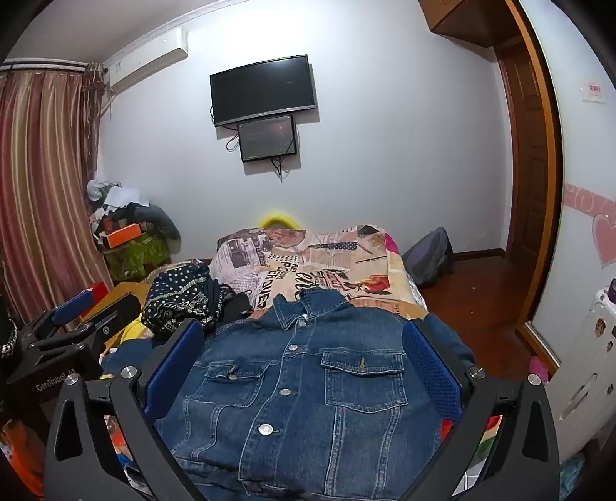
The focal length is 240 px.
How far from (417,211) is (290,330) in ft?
5.086

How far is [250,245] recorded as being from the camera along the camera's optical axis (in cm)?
96.0

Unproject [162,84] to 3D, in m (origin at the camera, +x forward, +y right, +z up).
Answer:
(1.301, -1.125, 1.390)

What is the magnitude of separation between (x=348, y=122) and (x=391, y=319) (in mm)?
1435

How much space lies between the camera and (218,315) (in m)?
0.585

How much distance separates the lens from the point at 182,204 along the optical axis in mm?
1707

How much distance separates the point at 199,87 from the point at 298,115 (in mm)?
814

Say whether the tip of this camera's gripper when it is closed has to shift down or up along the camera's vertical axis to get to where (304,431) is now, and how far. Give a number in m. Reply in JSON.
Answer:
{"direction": "down", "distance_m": 0.159}

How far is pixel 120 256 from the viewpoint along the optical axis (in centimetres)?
139.2

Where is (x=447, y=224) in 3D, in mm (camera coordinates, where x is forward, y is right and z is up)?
(1667, 1198, 259)

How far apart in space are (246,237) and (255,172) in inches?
31.54

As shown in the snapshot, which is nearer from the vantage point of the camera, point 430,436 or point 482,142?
point 430,436

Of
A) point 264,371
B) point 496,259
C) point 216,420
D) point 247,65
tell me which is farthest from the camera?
point 496,259

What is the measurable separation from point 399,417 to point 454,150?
190.3cm

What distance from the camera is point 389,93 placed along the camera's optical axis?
131.1cm

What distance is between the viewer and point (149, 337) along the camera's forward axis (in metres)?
0.551

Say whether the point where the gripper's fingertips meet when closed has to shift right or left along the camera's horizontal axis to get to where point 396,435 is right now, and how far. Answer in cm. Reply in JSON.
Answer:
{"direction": "right", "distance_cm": 10.7}

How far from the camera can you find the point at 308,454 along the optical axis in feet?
0.598

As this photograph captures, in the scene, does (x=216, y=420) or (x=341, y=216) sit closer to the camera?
(x=216, y=420)

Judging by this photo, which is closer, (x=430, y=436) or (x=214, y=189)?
(x=430, y=436)

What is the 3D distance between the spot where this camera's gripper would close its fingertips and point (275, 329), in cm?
41.2

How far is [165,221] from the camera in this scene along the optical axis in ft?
5.354

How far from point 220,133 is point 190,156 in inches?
11.68

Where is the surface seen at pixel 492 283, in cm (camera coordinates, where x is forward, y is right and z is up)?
(136.8, 147.0, -21.4)

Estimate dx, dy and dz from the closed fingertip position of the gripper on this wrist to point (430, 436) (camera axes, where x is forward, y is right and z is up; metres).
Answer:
(0.052, 0.147, -0.169)

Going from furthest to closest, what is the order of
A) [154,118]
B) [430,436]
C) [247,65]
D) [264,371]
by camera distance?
[154,118]
[247,65]
[264,371]
[430,436]

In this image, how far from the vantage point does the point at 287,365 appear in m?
0.371
